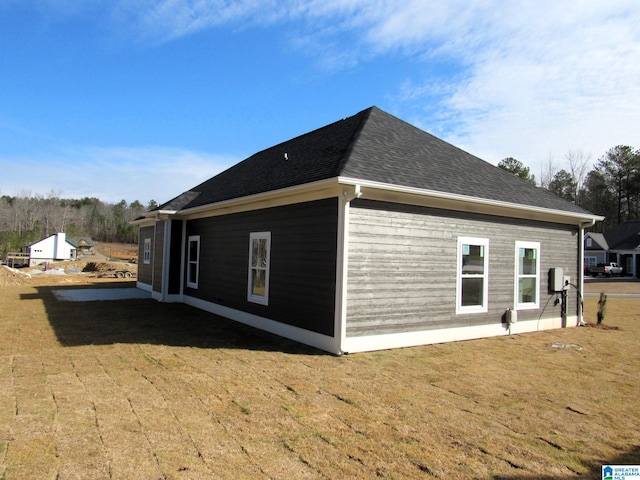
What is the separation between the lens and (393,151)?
355 inches

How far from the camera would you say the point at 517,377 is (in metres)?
6.14

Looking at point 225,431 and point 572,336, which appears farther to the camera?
point 572,336

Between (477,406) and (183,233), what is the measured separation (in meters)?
11.3

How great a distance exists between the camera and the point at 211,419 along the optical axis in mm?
4191

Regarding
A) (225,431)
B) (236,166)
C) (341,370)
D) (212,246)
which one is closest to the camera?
(225,431)

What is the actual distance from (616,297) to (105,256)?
56.1 metres

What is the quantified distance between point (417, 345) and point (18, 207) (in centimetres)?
8963

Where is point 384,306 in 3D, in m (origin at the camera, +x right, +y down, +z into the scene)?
(1.11, 1.15, 7.51)

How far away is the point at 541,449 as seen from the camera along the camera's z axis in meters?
3.75

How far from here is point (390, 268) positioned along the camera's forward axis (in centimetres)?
761

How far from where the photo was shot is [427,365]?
21.5ft

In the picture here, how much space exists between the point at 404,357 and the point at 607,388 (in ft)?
8.99

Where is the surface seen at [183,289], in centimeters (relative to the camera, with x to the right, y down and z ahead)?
(-438, 159, 1392)

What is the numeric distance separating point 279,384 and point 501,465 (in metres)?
2.75

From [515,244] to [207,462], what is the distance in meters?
8.42

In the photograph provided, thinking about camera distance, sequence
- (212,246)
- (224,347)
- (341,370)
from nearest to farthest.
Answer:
(341,370) → (224,347) → (212,246)

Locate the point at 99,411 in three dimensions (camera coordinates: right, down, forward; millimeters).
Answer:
(-2197, 1709, 4328)

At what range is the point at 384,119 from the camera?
10641 mm

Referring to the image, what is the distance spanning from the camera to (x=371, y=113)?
1059cm

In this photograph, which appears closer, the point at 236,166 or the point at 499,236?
the point at 499,236

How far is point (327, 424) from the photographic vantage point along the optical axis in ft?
13.6
